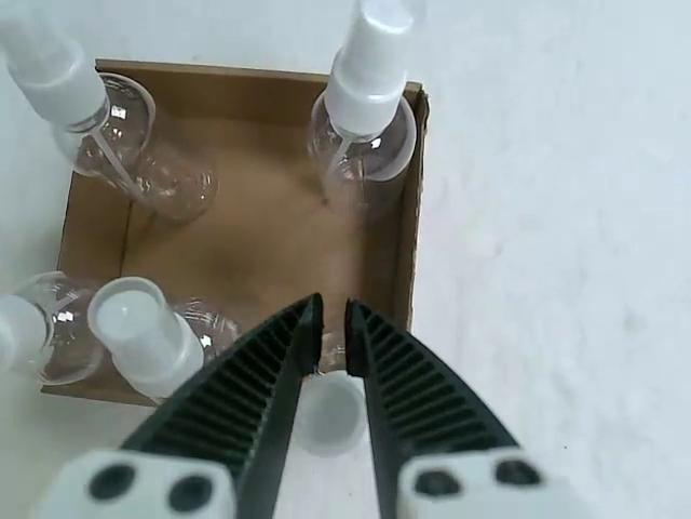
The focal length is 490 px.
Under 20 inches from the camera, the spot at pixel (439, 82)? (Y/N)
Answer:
Y
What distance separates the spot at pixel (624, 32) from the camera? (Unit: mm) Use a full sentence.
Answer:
In this image, the depth of the spot at pixel (624, 32) is roughly 287 millimeters.
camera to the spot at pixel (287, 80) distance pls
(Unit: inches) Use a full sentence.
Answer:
The depth of the spot at pixel (287, 80) is 9.2 inches.
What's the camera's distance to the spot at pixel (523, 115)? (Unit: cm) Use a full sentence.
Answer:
The z-distance from the camera to the spot at pixel (523, 115) is 28.1 centimeters.
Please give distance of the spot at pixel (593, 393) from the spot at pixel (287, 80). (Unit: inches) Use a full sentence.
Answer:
The spot at pixel (593, 393) and the spot at pixel (287, 80) sit about 8.8 inches from each other.
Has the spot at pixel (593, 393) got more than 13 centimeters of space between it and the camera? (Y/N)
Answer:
Y
